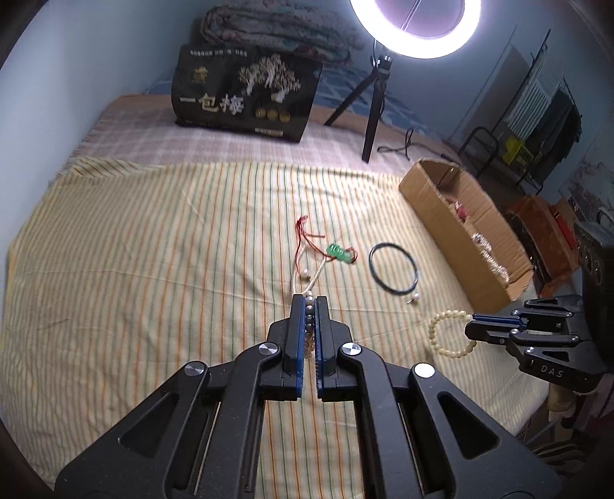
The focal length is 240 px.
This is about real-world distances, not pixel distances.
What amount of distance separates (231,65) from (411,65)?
1.749m

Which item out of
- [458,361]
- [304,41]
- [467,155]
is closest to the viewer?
[458,361]

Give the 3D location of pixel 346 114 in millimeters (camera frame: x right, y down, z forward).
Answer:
(99, -323, 534)

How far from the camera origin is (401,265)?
27.9cm

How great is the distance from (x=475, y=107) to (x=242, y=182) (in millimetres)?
2428

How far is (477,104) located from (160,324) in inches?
102.06

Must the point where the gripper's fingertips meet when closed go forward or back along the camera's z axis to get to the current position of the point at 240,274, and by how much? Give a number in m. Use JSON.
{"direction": "forward", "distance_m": 0.085}

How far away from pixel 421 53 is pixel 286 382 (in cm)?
47.5

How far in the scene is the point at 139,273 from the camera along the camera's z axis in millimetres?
182

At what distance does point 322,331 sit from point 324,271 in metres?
0.153

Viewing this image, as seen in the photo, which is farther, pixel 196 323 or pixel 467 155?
pixel 467 155

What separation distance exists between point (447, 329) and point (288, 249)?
21.7 centimetres

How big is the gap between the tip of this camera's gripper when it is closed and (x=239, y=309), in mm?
93

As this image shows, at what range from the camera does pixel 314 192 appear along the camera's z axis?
1.024 ft

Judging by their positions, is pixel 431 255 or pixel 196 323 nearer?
pixel 196 323

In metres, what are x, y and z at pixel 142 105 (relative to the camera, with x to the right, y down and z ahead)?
(-0.343, -0.286, 0.343)

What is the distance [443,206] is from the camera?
0.288 metres

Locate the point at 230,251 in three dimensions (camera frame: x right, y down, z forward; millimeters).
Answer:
(-76, 9, 226)

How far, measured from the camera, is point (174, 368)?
0.490 ft

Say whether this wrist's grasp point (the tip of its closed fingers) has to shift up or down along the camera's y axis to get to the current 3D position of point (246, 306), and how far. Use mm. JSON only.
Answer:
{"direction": "down", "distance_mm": 22}

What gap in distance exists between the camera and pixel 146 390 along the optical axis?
0.129 meters

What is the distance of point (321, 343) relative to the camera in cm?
8.5

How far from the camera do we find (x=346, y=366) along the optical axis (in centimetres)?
7.5

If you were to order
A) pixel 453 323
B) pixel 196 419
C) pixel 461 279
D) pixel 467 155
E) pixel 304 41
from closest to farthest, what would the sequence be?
pixel 196 419 < pixel 453 323 < pixel 461 279 < pixel 304 41 < pixel 467 155

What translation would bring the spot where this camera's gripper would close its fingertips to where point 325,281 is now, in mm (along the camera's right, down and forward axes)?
(18, 5, 108)

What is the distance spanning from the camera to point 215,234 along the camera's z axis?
0.233 meters
